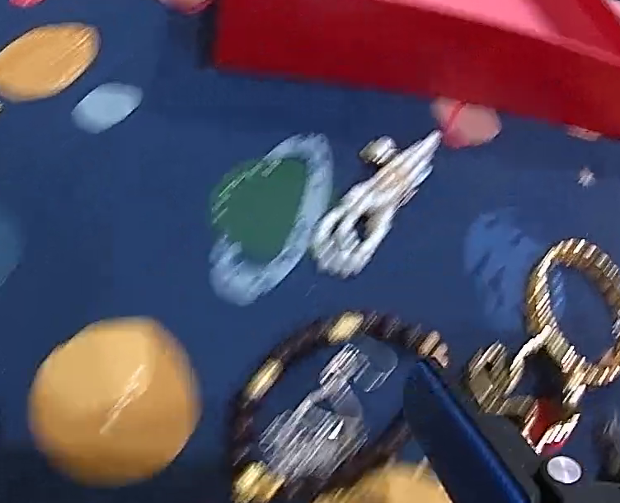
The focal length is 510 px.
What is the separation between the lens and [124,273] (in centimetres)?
15.3

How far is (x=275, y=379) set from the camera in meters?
0.148

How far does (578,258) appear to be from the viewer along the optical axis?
0.202 meters

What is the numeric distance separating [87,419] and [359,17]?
17.7cm

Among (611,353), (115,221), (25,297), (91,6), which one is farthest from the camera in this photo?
(91,6)

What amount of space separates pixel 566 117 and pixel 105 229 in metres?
0.234

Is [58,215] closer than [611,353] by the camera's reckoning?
Yes

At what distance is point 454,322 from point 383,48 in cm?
11.6

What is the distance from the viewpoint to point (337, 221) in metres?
0.181

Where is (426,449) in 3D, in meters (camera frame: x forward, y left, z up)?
(0.108, -0.028, -0.045)

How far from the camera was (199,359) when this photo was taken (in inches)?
5.72

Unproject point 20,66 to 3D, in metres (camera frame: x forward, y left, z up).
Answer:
(0.191, 0.128, 0.085)

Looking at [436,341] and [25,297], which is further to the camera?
[436,341]

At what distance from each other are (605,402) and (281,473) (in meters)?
0.132

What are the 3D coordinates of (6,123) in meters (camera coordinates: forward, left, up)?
(0.173, 0.120, 0.051)

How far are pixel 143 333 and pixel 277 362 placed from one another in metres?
0.041

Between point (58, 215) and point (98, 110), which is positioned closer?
point (58, 215)

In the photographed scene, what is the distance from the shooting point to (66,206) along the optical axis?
0.160m

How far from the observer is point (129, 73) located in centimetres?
20.1

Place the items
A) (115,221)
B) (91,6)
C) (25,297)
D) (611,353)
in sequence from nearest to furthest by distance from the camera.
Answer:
(25,297), (115,221), (611,353), (91,6)

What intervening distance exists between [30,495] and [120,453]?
0.029m

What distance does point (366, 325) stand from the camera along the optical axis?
0.161 metres

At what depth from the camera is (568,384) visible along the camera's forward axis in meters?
0.153
